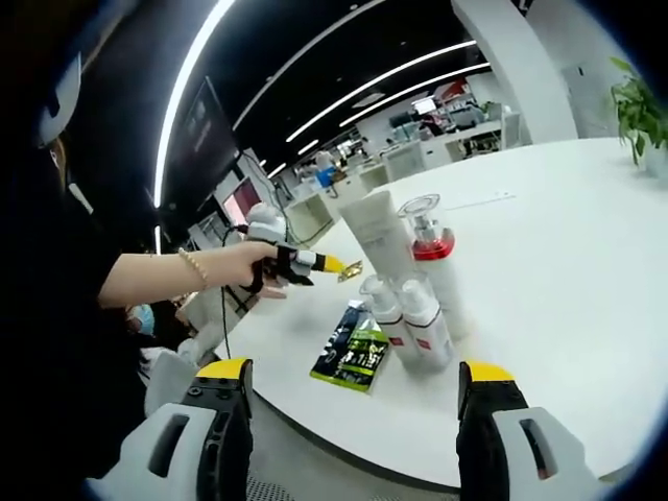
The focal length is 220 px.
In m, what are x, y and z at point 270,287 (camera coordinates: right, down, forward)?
(-0.141, 0.049, 0.387)

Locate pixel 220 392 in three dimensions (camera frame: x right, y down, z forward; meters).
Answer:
(-0.053, 0.055, 0.068)

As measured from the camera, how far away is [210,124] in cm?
55.0

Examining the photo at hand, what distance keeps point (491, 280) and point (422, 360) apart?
15.9 centimetres

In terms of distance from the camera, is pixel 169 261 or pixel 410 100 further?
pixel 410 100

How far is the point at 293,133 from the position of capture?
180.08 inches

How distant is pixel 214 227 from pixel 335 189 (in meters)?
3.035

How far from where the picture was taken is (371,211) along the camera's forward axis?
0.205 metres

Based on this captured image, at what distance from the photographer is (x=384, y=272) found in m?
0.236

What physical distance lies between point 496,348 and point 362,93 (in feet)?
17.817

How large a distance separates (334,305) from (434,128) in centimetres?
388.6

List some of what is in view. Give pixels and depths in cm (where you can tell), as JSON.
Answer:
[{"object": "green-and-black packet", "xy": [353, 355], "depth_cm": 29.2}, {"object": "red-collared pump bottle", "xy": [433, 261], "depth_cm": 18.5}, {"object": "potted plant", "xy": [639, 104]}, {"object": "tall white tube", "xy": [376, 235], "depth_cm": 21.5}]

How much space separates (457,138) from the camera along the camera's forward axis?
6.525 ft

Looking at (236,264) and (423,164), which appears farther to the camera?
(423,164)

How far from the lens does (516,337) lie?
18.1 centimetres

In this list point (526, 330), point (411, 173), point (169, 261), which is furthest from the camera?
point (411, 173)

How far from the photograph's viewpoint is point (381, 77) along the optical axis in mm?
3481

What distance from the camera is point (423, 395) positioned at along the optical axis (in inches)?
7.60
